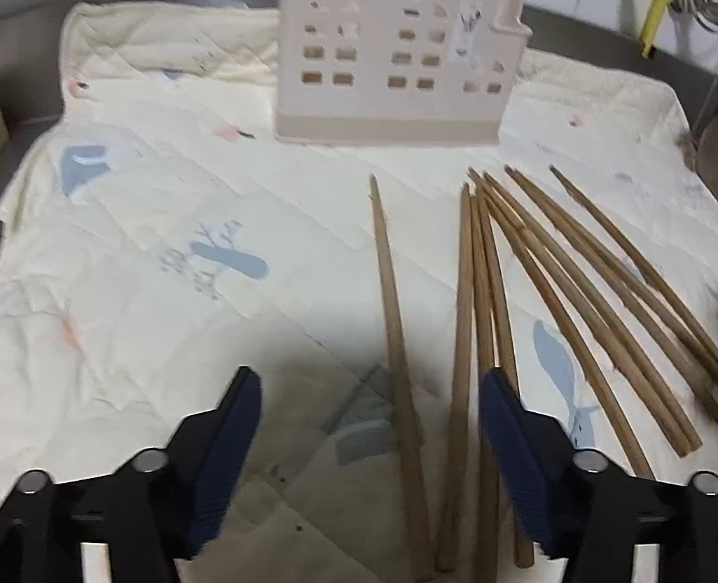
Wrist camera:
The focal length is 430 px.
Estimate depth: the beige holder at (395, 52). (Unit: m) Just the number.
0.264

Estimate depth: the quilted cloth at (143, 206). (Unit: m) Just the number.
0.243

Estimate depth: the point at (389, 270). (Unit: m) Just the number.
0.232

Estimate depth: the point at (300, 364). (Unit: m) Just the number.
0.187

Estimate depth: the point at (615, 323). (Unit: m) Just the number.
0.215

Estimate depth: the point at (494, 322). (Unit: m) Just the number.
0.216

